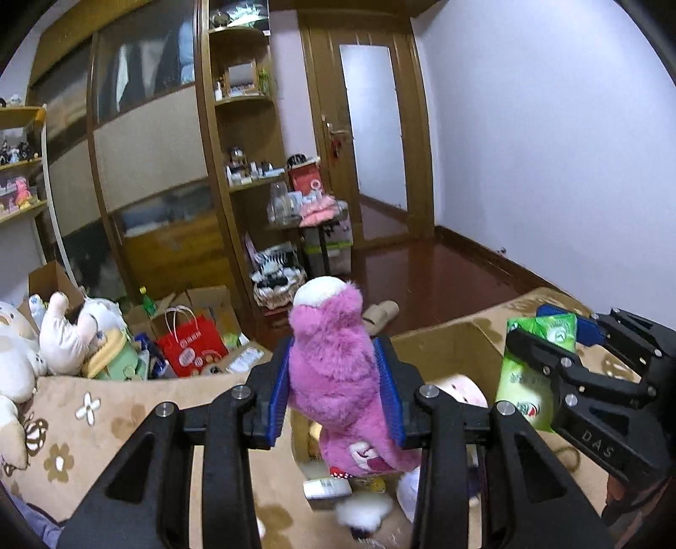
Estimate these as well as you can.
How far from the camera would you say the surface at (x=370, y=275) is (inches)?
around 66.6 in
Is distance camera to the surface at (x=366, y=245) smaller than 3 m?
yep
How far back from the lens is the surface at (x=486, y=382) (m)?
around 0.281 m
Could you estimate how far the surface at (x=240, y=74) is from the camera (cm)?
around 102.7 cm
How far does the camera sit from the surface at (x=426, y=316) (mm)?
around 1244 mm
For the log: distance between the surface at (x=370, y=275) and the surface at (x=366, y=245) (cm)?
around 44.5 cm
